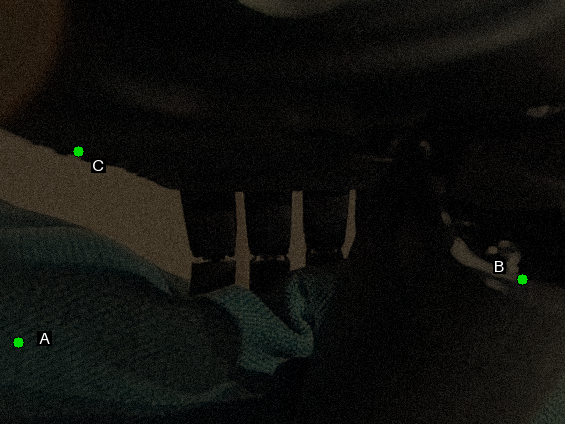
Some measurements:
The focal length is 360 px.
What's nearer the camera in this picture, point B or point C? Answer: point B
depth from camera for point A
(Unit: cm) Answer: 10.6
